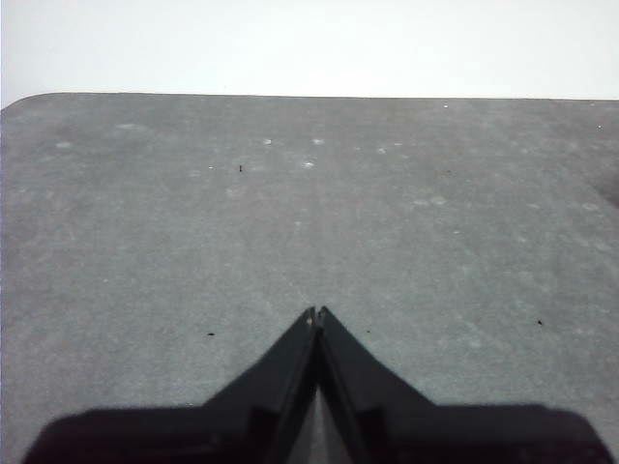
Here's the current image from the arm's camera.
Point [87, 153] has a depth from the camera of 50 centimeters.
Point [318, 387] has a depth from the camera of 12 centimeters.
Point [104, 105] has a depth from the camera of 64 centimeters.
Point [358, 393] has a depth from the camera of 8 centimeters.
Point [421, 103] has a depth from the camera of 71 centimeters.
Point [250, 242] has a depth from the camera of 37 centimeters.
